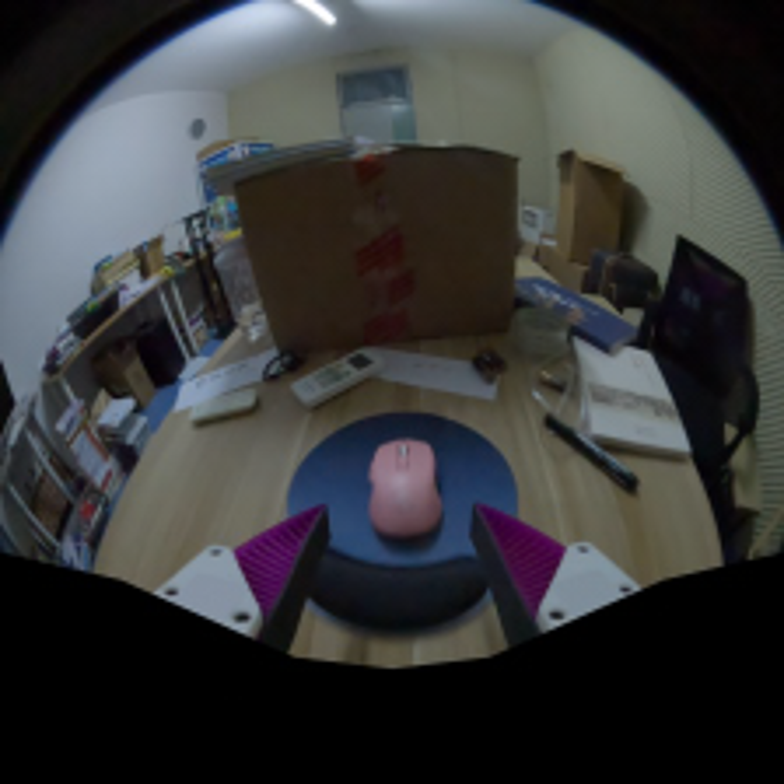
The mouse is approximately 56 millimeters in width.
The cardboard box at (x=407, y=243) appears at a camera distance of 408 millimeters.
